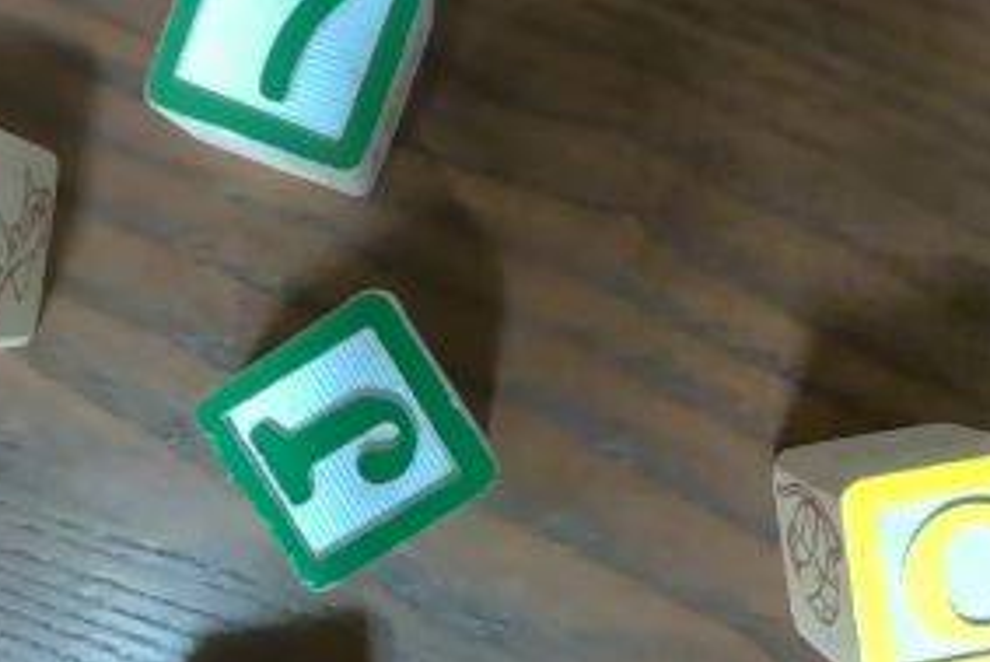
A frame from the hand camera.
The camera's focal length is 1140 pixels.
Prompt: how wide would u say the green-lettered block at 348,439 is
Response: 30 mm.

